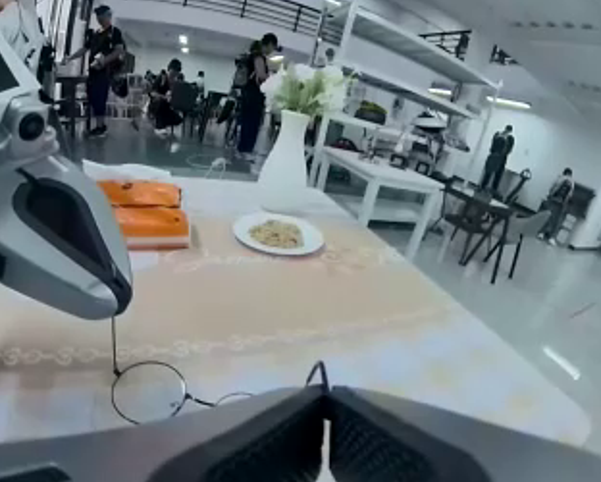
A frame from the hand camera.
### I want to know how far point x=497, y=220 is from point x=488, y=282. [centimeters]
Estimated: 60.1 cm.

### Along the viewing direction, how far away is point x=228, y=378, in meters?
Estimated at 0.234 m.

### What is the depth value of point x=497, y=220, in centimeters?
I'd say 234.1 cm.

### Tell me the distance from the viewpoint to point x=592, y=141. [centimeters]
350.5 cm, roughly.

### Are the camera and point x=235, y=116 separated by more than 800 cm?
nope

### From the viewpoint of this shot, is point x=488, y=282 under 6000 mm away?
yep

